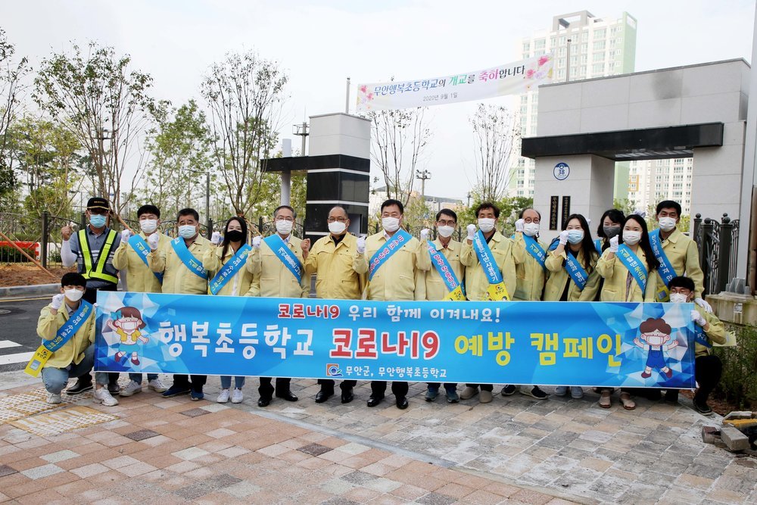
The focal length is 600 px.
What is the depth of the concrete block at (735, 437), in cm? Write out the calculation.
Opposite edges: (720, 427), (749, 450)
Physical span ≈ 26.6 cm
Apparent span = √((749 − 720)² + (450 − 427)²) = 37 px
Depth = focal length × physical span ÷ apparent span = 600 × 26.6 ÷ 37 = 431.4 cm
